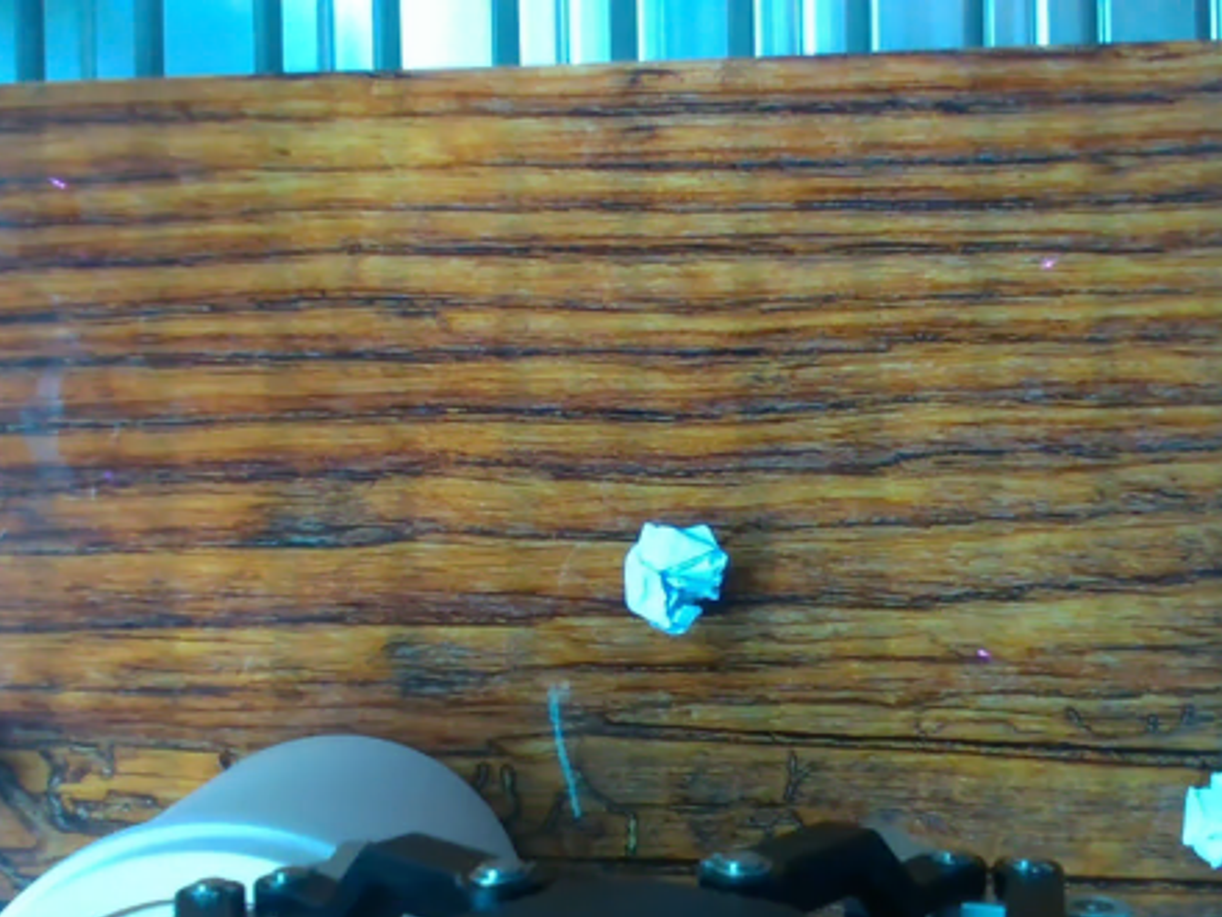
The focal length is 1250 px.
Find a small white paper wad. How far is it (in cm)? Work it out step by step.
Pixel: (676, 559)
Endpoints: (650, 620), (698, 526)
Apparent size = √((698 - 650)² + (620 - 526)²) = 106 px
Physical size ≈ 3.4 cm
Depth = focal length × physical size / apparent size = 1250 × 3.4 / 106 = 40.1 cm
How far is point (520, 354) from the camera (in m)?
0.422
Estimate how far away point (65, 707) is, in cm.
41.9
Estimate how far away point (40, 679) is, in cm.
41.9
